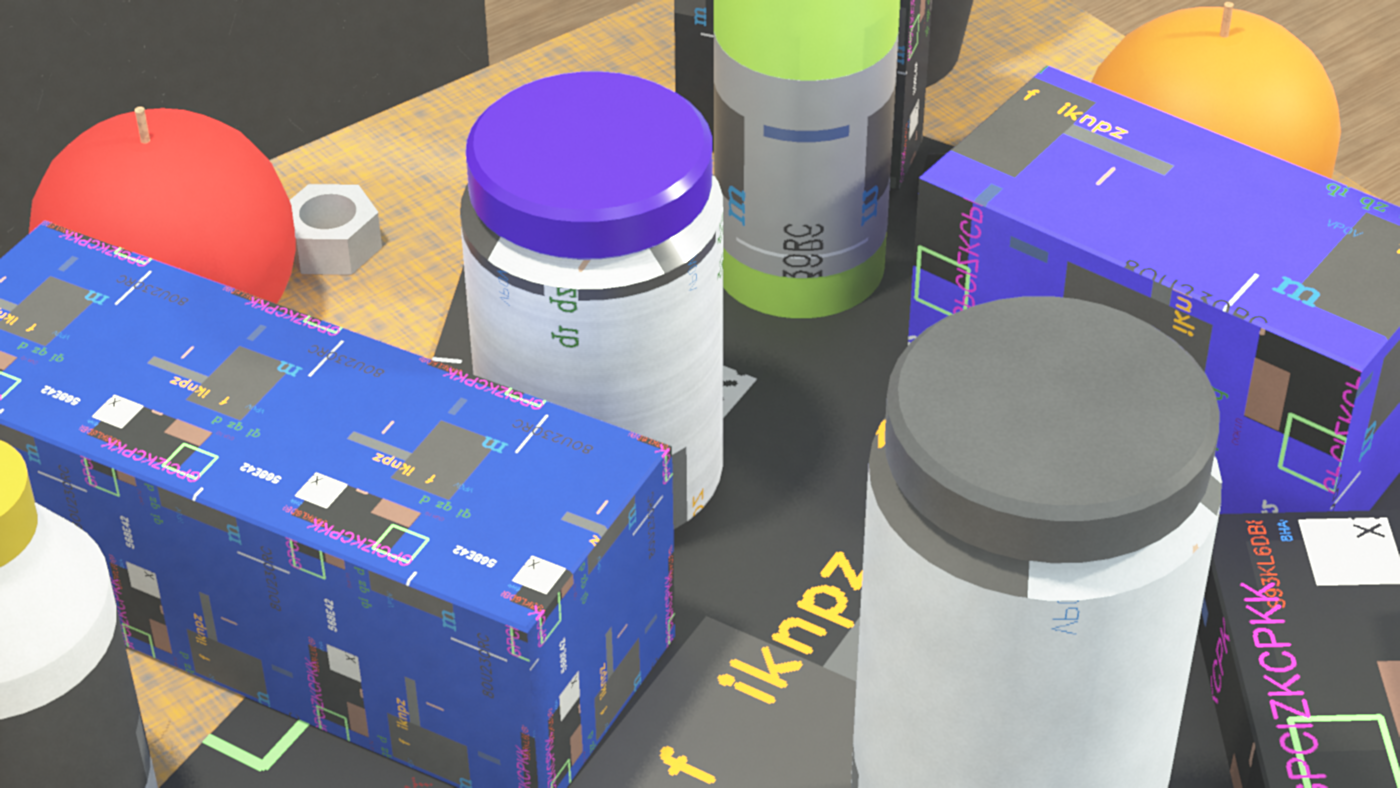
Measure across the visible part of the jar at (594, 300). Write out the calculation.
Real span ≈ 6.2 cm
Edge pixels: (467, 300), (722, 300)
Span in the image = 722 - 467 = 255 px
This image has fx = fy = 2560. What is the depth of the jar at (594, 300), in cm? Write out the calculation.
Depth = focal length × real span / span in the image = 2560 × 6.2 / 255 = 62.2 cm
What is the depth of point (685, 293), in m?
0.61
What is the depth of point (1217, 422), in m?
0.48
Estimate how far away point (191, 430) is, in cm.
60.2
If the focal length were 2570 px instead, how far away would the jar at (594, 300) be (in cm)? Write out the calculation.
Depth = focal length × real span / span in the image = 2570 × 6.2 / 255 = 62.5 cm
